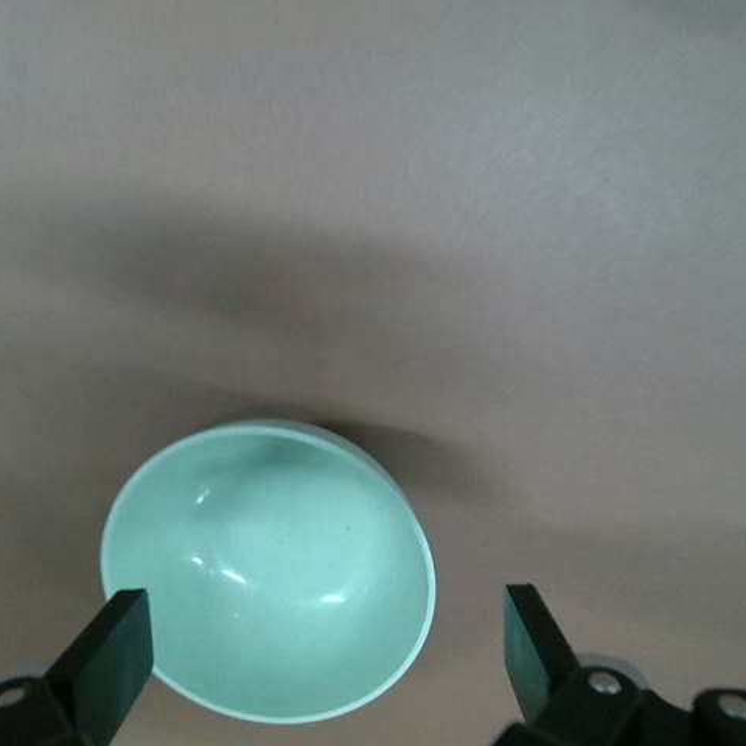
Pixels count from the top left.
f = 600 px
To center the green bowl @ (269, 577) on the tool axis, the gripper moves 3.5 centimetres left and 5.0 centimetres down.
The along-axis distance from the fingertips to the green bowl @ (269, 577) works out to 11.7 centimetres.
